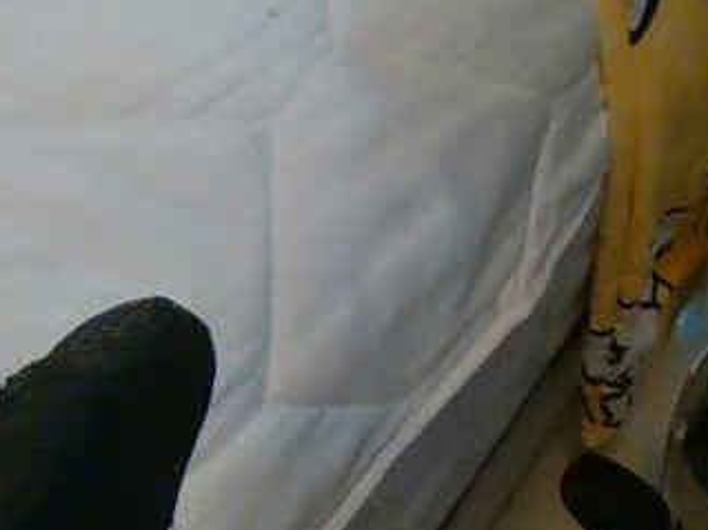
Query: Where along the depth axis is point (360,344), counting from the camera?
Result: 28.1 cm.
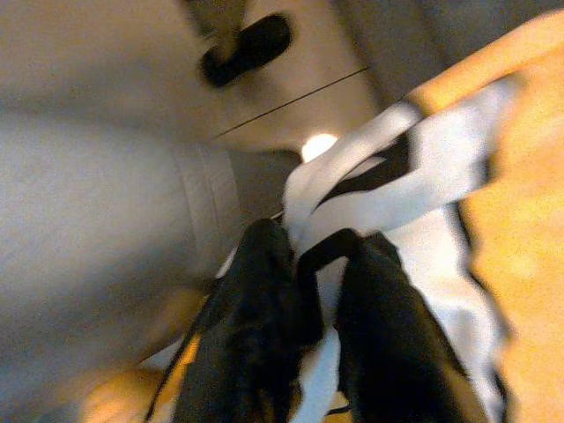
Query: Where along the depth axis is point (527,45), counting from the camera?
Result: 10.0 cm.
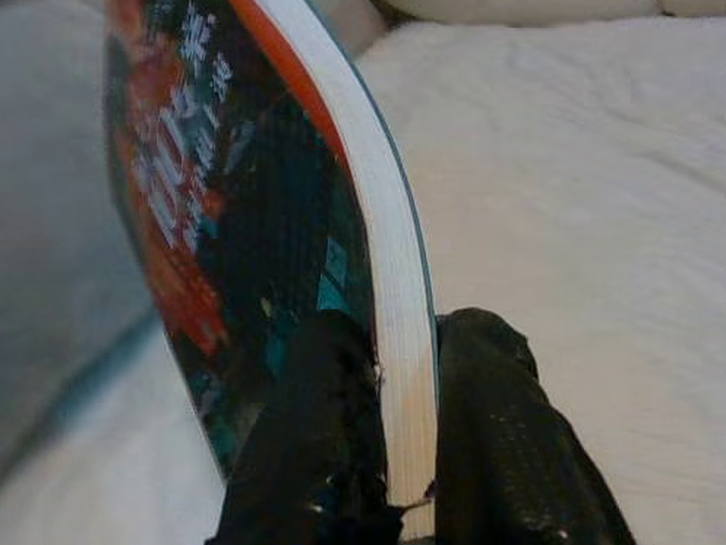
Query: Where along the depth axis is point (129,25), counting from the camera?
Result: 18.1 cm.
